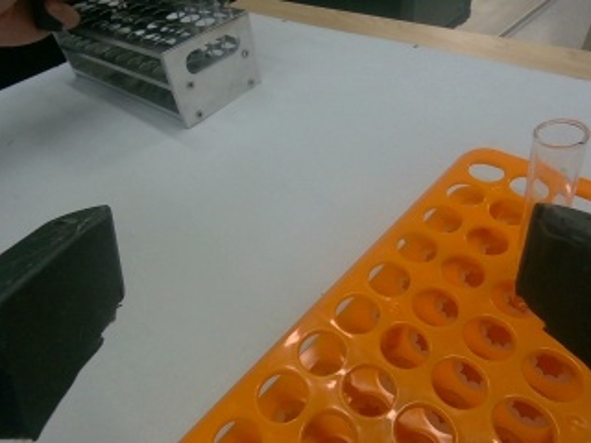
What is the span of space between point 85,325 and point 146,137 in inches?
13.32

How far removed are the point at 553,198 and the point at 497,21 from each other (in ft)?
7.905

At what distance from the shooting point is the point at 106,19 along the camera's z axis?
41.4 cm

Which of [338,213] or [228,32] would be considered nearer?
[338,213]

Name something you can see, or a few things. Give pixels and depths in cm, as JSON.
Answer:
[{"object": "orange rack", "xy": [414, 340], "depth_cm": 16.0}, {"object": "metal rack", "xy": [167, 50], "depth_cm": 33.2}]

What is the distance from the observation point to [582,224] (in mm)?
73

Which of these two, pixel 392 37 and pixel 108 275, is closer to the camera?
pixel 108 275

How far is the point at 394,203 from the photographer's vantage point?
0.907 feet

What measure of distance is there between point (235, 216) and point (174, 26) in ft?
0.677

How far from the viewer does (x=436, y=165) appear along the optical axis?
0.977 ft

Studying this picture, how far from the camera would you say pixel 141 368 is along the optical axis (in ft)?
0.706

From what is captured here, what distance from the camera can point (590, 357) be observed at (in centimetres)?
7.3

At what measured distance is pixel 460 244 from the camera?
7.22 inches

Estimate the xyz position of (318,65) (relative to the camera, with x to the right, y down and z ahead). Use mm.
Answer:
(25, -169, 435)

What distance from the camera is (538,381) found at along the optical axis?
141 millimetres

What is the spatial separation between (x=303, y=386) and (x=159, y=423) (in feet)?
0.298

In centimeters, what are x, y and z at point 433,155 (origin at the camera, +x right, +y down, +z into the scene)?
(10.4, -5.0, 30.6)

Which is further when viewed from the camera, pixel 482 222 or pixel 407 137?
pixel 407 137
